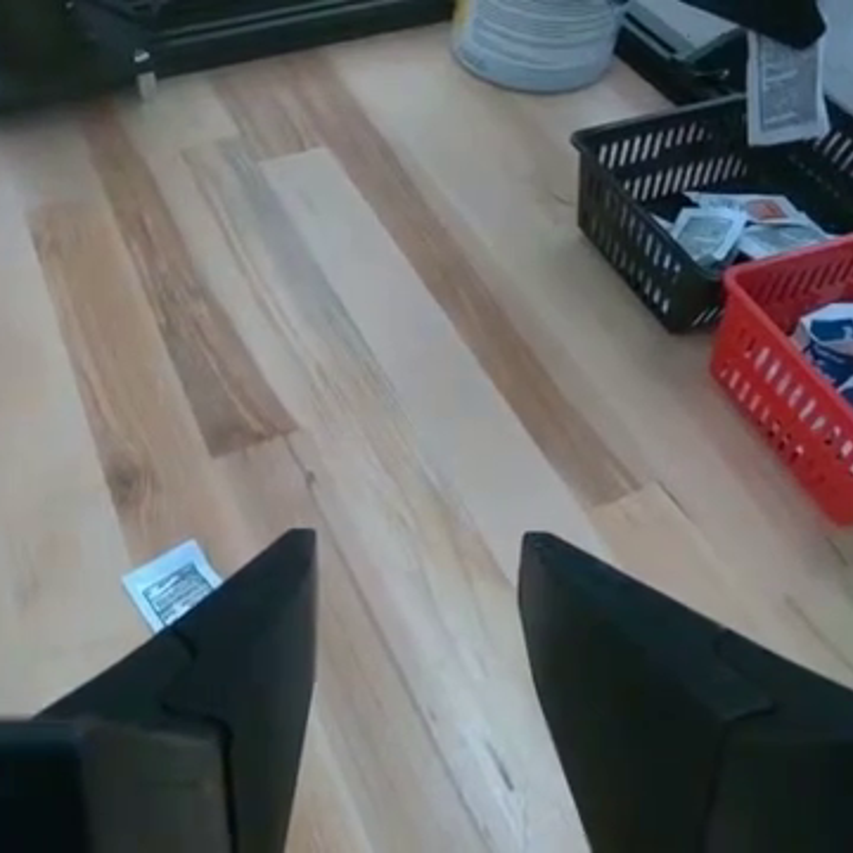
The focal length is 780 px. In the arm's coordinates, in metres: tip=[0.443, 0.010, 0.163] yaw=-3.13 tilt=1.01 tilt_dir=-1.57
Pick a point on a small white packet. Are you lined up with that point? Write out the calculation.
Small white packet: pixel (174, 581)
Where the gripper would land, going straight down: (375, 814)
Offset right in the picture ≈ -0.075 m
Offset up in the picture ≈ 0.080 m
Picture right, in the arm's axes = (cos(yaw), sin(yaw)) = (cos(-3.13), sin(-3.13)) = (-1.000, -0.012)
Picture up, in the arm's axes = (-sin(yaw), cos(yaw)) = (0.012, -1.000)
Move = offset right × picture right + offset up × picture up = -0.075 × (-1.000, -0.012) + 0.080 × (0.012, -1.000) = (0.076, -0.079) m
New position = tip + move = (0.443, 0.010) + (0.076, -0.079) = (0.519, -0.069) m
Distance to move = √(0.076² + (-0.079)²) = 0.110 m
Lined up (within 0.02 m)? 0.110 ≥ 0.02, so no
